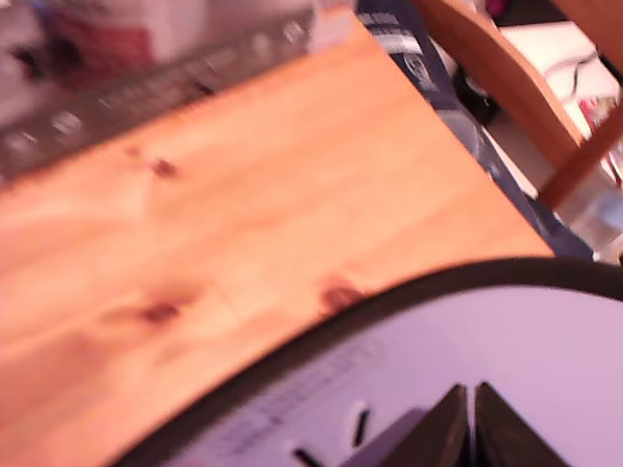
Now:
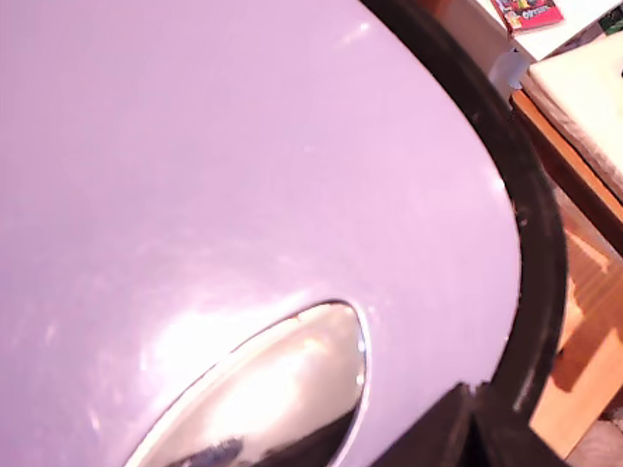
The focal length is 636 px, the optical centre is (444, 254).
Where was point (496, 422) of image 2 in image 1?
on the gripper
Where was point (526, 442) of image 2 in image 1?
on the gripper
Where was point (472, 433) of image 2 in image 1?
on the gripper
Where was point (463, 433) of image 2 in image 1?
on the gripper
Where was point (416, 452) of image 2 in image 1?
on the gripper
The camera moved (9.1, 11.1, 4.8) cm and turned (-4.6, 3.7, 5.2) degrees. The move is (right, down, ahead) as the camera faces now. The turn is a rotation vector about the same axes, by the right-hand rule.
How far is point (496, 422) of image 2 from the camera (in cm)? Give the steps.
Match in image 1: it moves with the camera, so can't triangulate
Depth by eye: about 11.0 cm
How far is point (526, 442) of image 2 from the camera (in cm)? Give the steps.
Match in image 1: it moves with the camera, so can't triangulate
Depth by eye: about 10.2 cm
